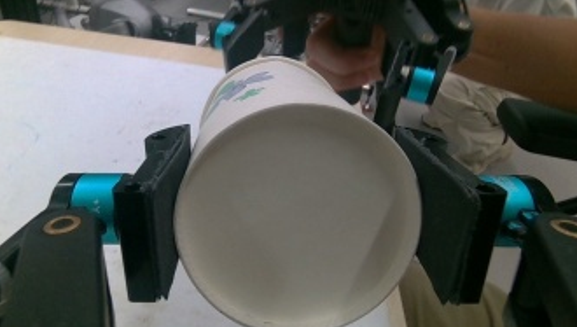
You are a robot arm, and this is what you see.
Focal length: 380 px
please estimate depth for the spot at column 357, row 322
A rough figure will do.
238 mm
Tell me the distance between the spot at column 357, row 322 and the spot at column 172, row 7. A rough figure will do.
2852 mm
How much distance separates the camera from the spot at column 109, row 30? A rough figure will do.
1677 mm
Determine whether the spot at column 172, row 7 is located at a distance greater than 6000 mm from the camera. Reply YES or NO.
NO
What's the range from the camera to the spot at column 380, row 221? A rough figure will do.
88 mm
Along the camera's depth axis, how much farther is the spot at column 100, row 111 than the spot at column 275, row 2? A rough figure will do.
180 mm
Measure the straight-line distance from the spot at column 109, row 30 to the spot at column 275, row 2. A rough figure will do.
1779 mm
